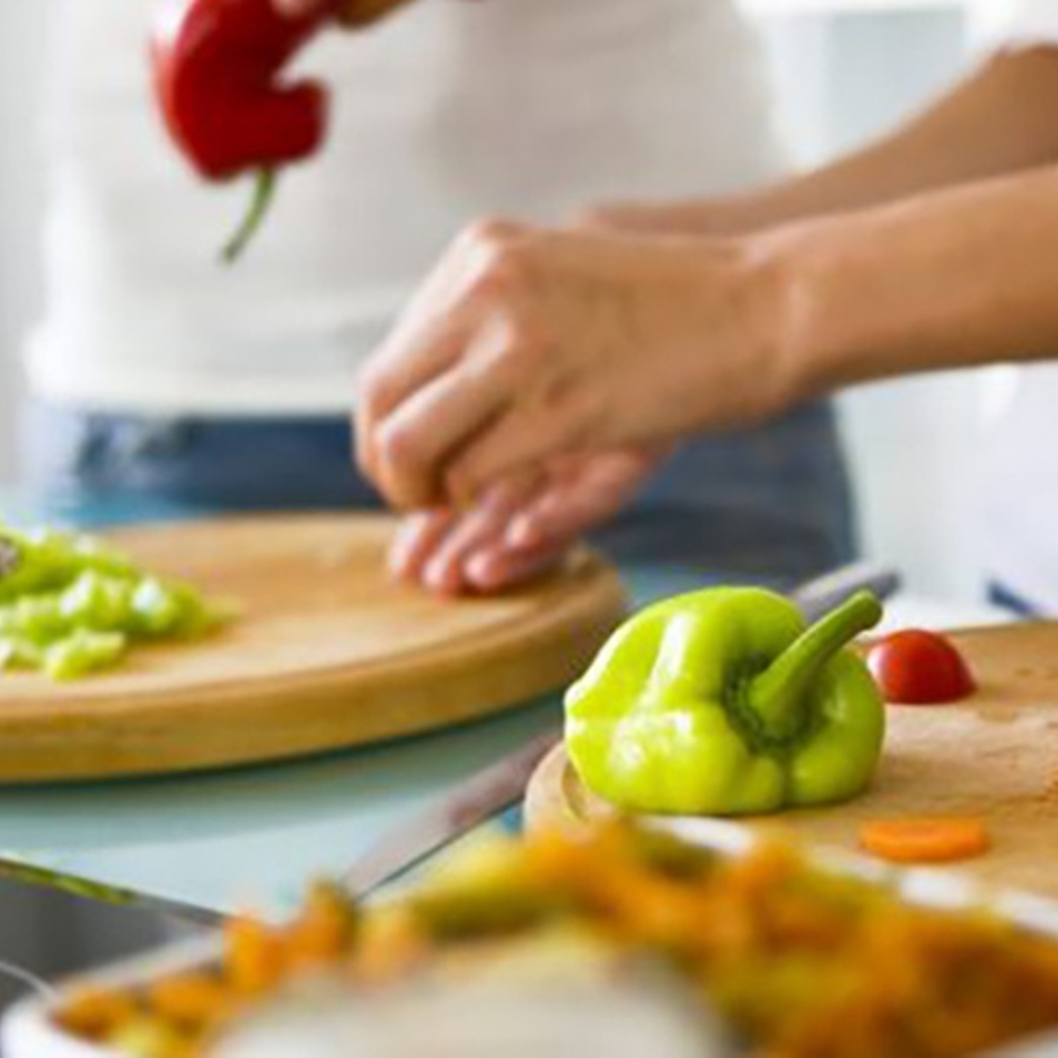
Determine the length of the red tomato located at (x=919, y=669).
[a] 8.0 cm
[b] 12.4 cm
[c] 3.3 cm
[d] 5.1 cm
[c]
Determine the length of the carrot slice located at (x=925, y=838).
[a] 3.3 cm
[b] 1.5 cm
[a]
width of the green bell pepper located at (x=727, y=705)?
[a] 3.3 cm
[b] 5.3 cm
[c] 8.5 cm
[c]
